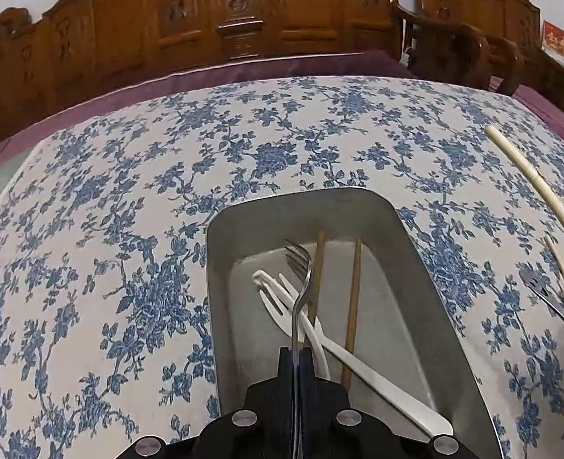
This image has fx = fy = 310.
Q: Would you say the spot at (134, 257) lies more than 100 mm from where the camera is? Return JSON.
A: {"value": true}
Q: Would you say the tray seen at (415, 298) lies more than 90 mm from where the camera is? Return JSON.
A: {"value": true}
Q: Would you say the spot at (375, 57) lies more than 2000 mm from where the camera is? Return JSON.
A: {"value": false}
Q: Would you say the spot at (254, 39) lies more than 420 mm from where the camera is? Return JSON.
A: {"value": true}
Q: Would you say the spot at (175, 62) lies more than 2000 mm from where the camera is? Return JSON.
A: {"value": false}
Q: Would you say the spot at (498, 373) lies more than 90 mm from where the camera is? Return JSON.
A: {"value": true}
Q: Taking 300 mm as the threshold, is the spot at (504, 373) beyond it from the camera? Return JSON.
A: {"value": false}
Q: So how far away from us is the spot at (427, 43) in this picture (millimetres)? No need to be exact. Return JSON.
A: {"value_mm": 780}
